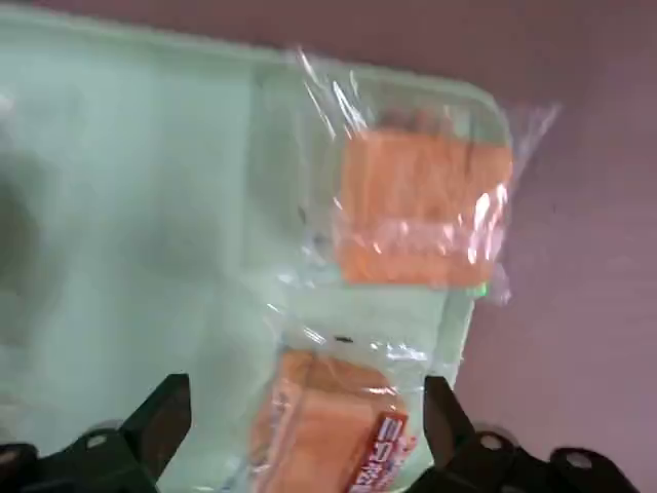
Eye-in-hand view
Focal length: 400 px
Q: jaws left of the green tray at (134,235)?
A: No
Q: Given a maximum fingertip travel of 7 cm, is the bread pack at (339,431) within reach of the gripper?
A: No
Q: To place the bread pack at (339,431) at the green tray at (134,235), would a person move it down or up in the picture?
A: Up
